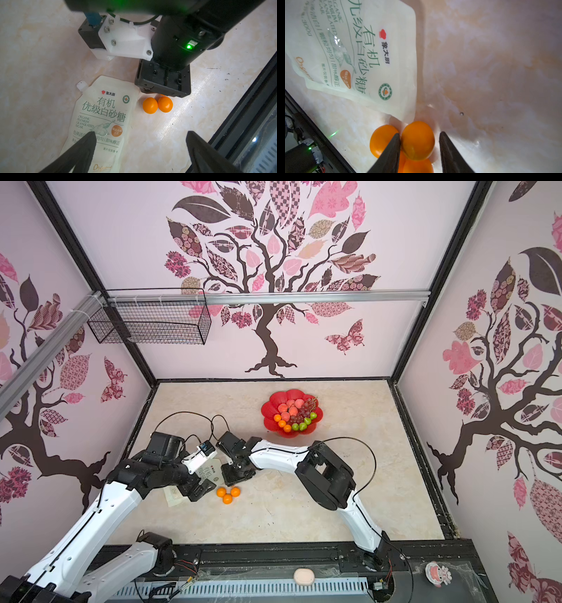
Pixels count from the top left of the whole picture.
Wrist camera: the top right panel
the flat white sugar pouch at pixel (x=352, y=52) along-axis offset from fingertips: 2.6 inches
TCP aim correction toward the flat white sugar pouch at pixel (x=352, y=52): left by 3.3 inches, up by 2.5 inches
